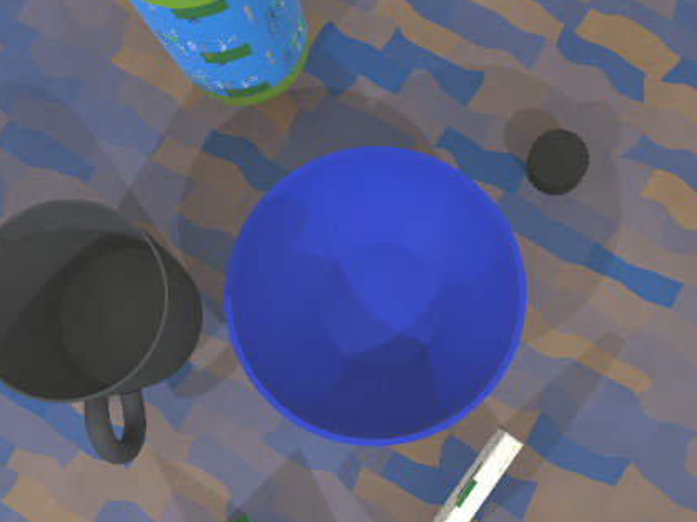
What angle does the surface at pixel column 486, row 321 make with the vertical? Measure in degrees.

37

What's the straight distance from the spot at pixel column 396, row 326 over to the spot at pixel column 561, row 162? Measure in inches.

4.5

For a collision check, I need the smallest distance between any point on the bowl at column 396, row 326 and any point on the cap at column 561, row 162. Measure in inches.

1.6

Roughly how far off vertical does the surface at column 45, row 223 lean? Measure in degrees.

3

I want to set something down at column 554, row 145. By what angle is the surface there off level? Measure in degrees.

0

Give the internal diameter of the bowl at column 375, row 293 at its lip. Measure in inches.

5.0

